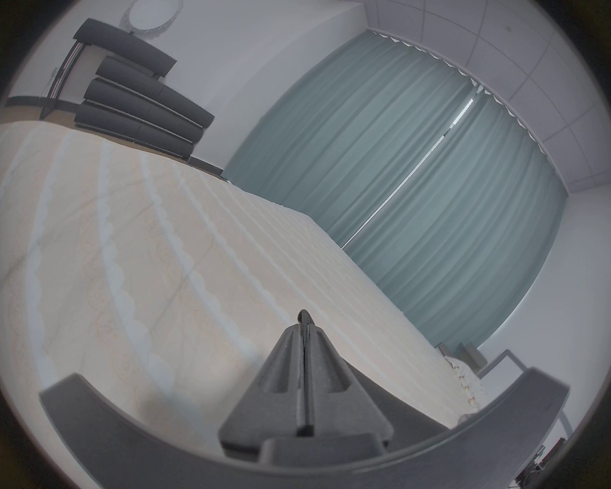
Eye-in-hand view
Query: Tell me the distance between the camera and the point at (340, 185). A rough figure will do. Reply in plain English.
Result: The point at (340, 185) sits about 136 cm away.
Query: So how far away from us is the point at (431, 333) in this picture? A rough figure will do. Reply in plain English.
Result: The camera is 115 cm from the point at (431, 333).
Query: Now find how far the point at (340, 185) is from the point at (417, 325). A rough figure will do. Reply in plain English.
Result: Around 141 cm, point to point.
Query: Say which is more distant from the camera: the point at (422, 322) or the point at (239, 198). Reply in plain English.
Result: The point at (422, 322) is deeper.
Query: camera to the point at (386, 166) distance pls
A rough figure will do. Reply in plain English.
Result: The camera is 122 cm from the point at (386, 166).
